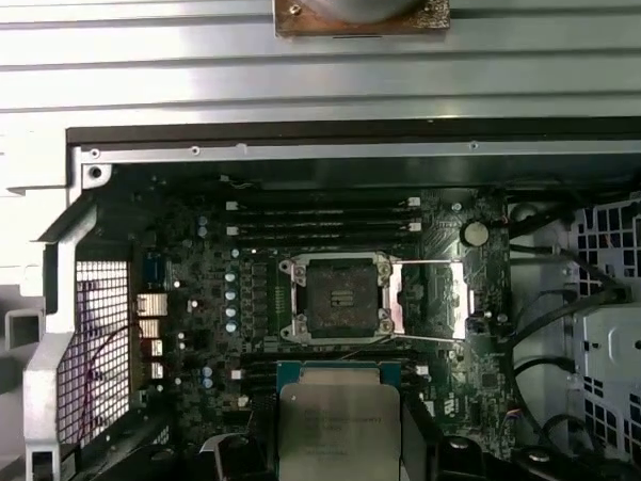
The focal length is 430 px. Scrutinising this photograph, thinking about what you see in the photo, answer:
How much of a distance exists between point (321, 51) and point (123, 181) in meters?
0.236

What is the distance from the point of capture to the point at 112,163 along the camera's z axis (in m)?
0.207

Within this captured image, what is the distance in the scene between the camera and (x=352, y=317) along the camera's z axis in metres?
0.351

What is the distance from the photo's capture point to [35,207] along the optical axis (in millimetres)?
206

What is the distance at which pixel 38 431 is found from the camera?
7.79 inches

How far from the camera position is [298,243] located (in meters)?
0.353

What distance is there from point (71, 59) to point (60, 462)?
0.343 meters

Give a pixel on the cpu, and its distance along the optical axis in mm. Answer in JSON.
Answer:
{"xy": [339, 426], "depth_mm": 148}

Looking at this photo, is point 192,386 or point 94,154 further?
point 192,386

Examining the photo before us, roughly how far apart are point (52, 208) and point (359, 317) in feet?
0.768

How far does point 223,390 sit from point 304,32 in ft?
1.050

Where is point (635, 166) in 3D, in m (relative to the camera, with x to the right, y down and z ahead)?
(0.188, -0.044, 0.254)

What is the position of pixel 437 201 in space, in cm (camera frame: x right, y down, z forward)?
(9.9, -3.3, 35.9)

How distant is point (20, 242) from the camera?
371 millimetres

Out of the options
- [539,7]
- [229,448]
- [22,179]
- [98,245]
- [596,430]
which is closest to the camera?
[229,448]

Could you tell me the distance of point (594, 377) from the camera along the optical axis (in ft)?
0.908

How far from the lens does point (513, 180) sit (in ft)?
1.103

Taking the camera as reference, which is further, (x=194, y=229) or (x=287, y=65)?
(x=287, y=65)
